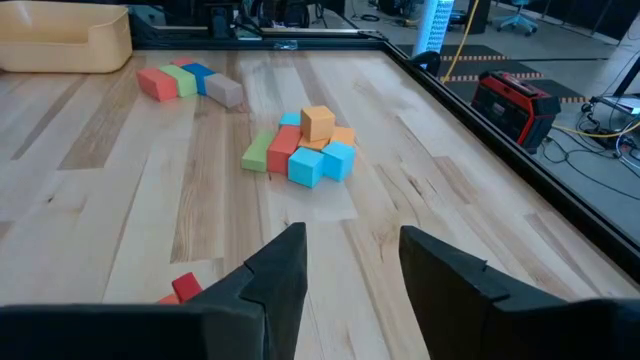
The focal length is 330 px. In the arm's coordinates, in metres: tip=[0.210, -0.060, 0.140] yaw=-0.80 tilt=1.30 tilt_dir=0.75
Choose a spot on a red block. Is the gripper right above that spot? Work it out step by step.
Red block: at (187, 286)
Spot straight below the gripper: below the image
Error right in the image ≈ -0.095 m
Error up in the image ≈ 0.059 m
Image right, in the arm's axes = (cos(yaw), sin(yaw)) = (cos(-0.80), sin(-0.80)) = (0.697, -0.717)
Image up, in the arm's axes = (-sin(yaw), cos(yaw)) = (0.717, 0.697)
Move = error right × image right + error up × image up = -0.095 × (0.697, -0.717) + 0.059 × (0.717, 0.697) = (-0.024, 0.109) m
Target = tip + move = (0.210, -0.060) + (-0.024, 0.109) = (0.186, 0.049) m
Distance to move = √((-0.024)² + 0.109²) = 0.112 m
Lined up (within 0.02 m)? 0.112 ≥ 0.02, so no
